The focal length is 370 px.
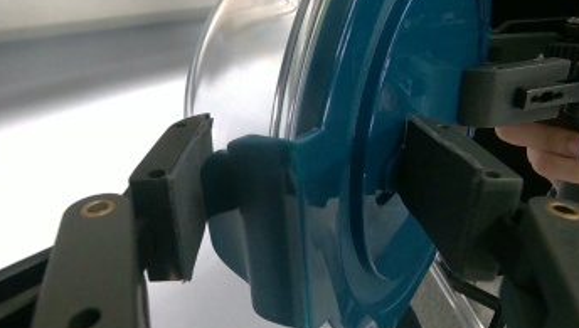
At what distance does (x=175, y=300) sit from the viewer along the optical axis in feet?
0.694

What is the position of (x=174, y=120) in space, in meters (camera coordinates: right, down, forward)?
(-0.081, -0.031, 0.253)

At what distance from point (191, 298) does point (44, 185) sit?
10.2cm

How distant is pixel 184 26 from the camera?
28.8 centimetres

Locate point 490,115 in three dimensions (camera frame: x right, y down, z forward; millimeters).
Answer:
(79, -19, 143)

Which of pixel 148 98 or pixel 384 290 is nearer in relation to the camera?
pixel 384 290

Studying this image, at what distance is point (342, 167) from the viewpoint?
92 millimetres

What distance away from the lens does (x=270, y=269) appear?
0.091m

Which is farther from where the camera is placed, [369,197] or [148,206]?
[369,197]

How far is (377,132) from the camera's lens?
0.099 meters

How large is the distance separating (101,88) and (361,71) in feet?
0.652

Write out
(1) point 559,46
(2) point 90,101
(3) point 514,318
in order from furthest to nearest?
(2) point 90,101, (1) point 559,46, (3) point 514,318

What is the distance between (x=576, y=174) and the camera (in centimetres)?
20.5

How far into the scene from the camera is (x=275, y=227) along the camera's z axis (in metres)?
0.087

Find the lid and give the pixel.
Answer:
(382,101)

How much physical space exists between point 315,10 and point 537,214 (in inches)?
2.51

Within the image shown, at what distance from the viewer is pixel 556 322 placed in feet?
0.183

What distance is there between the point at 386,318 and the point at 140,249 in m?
0.103
